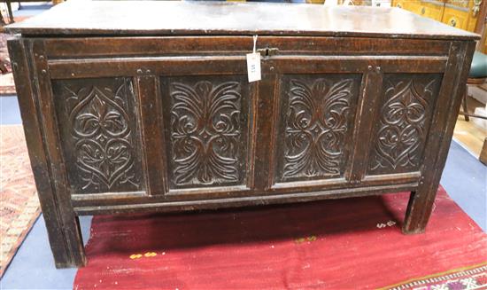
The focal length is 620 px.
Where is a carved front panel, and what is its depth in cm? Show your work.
Location: (99, 134)
Opposite edges: (87, 79), (112, 191)
Apparent size = sqrt((112 - 87)**2 + (191 - 79)**2) = 115 px
Physical size ~ 32.9 cm
Depth = focal length * physical size / apparent size = 620 * 32.9 / 115 = 177.4 cm
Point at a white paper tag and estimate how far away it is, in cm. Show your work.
Location: (253, 66)
Opposite edges: (253, 52), (253, 81)
Apparent size = 81 - 52 = 29 px
Physical size ~ 8.0 cm
Depth = focal length * physical size / apparent size = 620 * 8.0 / 29 = 171.0 cm
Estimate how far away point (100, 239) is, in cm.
205.3
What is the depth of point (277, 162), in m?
1.905
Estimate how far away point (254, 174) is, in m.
1.900
